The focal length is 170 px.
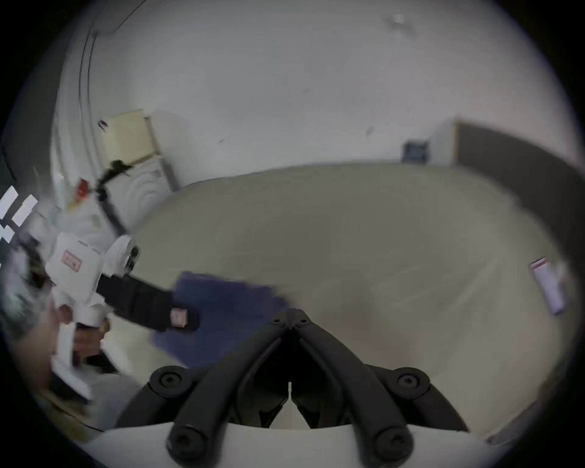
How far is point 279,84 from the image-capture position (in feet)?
2.537

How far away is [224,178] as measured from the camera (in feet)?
3.454

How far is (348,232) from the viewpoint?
34.1cm

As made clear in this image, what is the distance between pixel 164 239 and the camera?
0.586 meters

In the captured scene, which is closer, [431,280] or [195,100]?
[431,280]

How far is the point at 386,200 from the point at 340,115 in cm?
73.4

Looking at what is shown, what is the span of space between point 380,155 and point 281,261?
741 millimetres

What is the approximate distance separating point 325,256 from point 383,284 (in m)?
0.113

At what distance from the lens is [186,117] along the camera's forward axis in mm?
955

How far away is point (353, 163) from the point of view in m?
0.689

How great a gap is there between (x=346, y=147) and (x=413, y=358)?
3.493ft

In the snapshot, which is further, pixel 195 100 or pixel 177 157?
pixel 177 157

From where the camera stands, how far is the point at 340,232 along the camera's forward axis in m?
0.348

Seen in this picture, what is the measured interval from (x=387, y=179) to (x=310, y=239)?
1.158 ft

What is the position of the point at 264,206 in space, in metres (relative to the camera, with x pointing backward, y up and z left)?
(-0.533, 0.087, 0.090)

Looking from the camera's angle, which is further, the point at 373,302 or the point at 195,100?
the point at 195,100

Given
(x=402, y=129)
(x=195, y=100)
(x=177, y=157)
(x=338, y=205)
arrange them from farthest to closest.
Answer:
(x=177, y=157) → (x=195, y=100) → (x=402, y=129) → (x=338, y=205)

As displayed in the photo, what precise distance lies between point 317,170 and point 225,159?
82.2 cm

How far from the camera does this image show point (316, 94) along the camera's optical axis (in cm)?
77.5

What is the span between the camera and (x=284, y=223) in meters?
0.428

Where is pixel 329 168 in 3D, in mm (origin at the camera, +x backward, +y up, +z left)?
(-685, 276, -154)

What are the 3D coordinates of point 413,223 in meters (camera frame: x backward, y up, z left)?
(-0.304, 0.023, -0.252)

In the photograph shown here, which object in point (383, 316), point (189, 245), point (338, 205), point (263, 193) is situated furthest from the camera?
point (263, 193)
